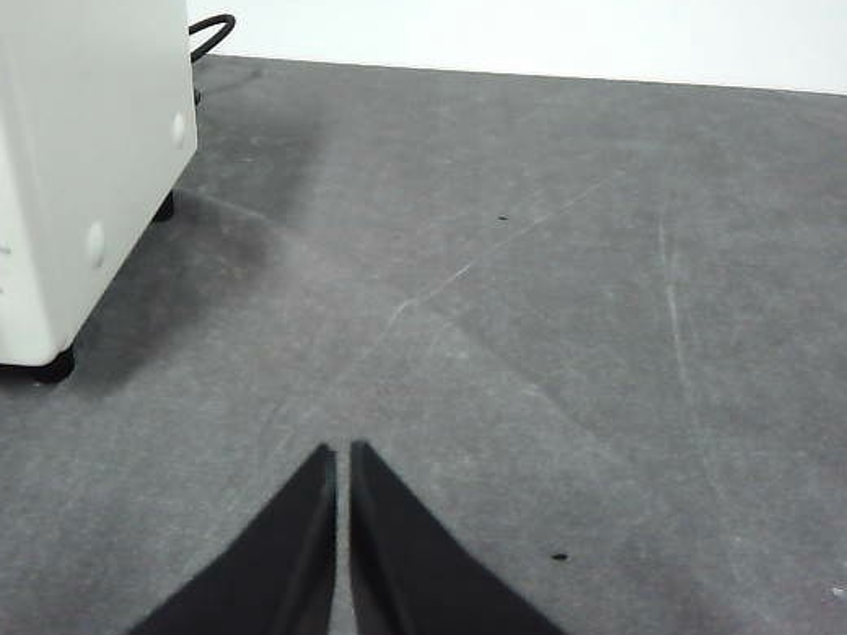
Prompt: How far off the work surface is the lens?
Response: The camera is at 20.7cm.

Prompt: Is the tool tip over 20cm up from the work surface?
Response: no

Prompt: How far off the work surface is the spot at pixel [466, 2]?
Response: Its height is 6.0cm.

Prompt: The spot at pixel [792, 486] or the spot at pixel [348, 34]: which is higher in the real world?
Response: The spot at pixel [348, 34] is higher.

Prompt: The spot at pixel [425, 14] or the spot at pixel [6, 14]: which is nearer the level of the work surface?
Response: It's the spot at pixel [425, 14].

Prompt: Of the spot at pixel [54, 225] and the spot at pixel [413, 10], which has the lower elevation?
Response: It's the spot at pixel [413, 10].

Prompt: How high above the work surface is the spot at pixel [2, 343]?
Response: Its height is 3.6cm.

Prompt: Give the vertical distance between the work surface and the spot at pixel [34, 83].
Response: It's 12.6cm up.

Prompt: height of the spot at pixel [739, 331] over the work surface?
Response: It's 0.0cm up.

